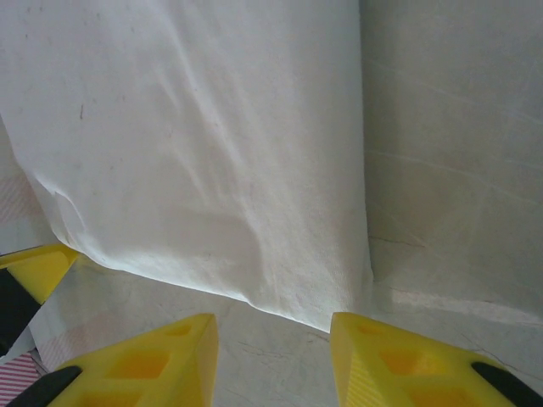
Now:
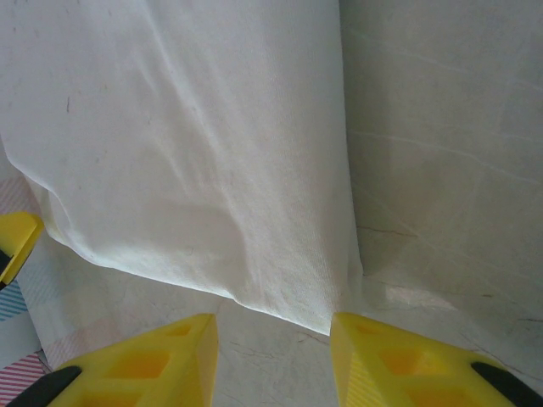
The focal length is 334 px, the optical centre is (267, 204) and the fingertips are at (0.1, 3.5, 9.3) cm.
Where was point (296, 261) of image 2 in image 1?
[313, 268]
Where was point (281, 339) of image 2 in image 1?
[290, 340]
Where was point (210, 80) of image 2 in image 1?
[235, 101]
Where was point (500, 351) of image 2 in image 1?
[499, 351]
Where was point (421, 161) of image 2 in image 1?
[430, 179]
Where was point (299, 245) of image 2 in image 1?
[317, 254]
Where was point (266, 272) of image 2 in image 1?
[282, 278]
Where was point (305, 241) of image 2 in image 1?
[324, 250]
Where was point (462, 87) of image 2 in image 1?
[470, 116]
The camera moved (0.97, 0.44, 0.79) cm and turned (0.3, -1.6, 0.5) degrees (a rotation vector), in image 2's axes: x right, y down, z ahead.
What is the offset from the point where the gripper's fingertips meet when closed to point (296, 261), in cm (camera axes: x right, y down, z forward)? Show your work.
In image 1: (313, 268)
Lens distortion: small
With the camera's turn undone = (313, 268) rotated by (-0.3, 1.6, -0.5) degrees = (323, 270)
Shift in x = 323 − 296 = 27 px
Pixels from centre = 323 − 267 = 56 px
Depth = (focal length × move right − pixels from centre × move ahead) ÷ shift = (334 × 0.97 − 56 × 0.79) ÷ 27 = (323.98 − 44.24) ÷ 27 = 279.74 ÷ 27 = 10.4 cm
Right of the camera = (x − centre x) × depth ÷ focal length = (296 − 267) × 10.4 ÷ 334 = 0.9 cm
Down from the camera = (y − centre y) × depth ÷ focal length = (261 − 204) × 10.4 ÷ 334 = 1.8 cm
From the fingertips = (right, down, depth) − fingertips = (0.9, 1.8, 10.4) − (0.1, 3.5, 9.3) = (0.8, -1.7, 1.1) cm
Would closing now pinch that exact spot? no
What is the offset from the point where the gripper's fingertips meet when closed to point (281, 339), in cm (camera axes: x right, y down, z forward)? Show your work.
In image 1: (290, 340)
Lens distortion: small
With the camera's turn undone = (290, 340) rotated by (-0.3, 1.6, -0.5) degrees = (301, 342)
Shift in x = 301 − 281 = 20 px
Pixels from centre = 301 − 267 = 34 px
Depth = (focal length × move right − pixels from centre × move ahead) ÷ shift = (334 × 0.97 − 34 × 0.79) ÷ 20 = (323.98 − 26.86) ÷ 20 = 297.12 ÷ 20 = 14.9 cm
Right of the camera = (x − centre x) × depth ÷ focal length = (281 − 267) × 14.9 ÷ 334 = 0.6 cm
Down from the camera = (y − centre y) × depth ÷ focal length = (339 − 204) × 14.9 ÷ 334 = 6.0 cm
From the fingertips = (right, down, depth) − fingertips = (0.6, 6.0, 14.9) − (0.1, 3.5, 9.3) = (0.5, 2.5, 5.6) cm
Would closing now pinch that exact spot? no
